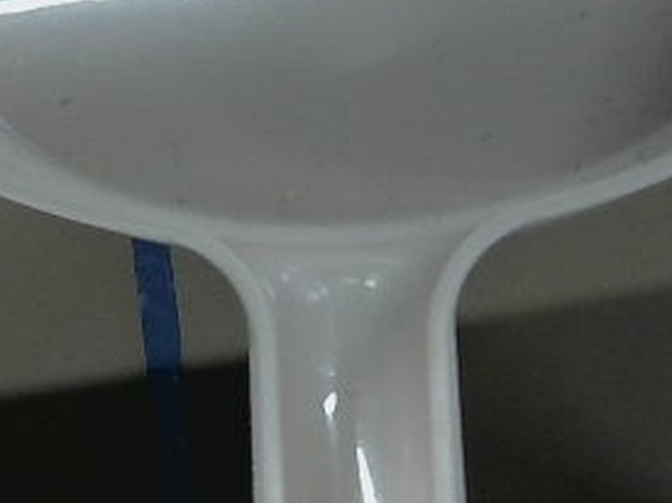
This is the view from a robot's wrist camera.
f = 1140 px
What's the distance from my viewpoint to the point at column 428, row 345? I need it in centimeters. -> Maybe 16.0cm.
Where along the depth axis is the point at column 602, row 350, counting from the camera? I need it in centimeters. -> 29.6cm from the camera.
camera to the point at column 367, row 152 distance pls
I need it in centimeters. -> About 23.1cm from the camera.
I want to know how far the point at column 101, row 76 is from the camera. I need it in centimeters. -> 23.1cm from the camera.
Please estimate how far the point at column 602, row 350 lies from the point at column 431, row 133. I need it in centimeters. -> Estimated: 9.5cm.
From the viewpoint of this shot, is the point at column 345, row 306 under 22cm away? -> Yes.
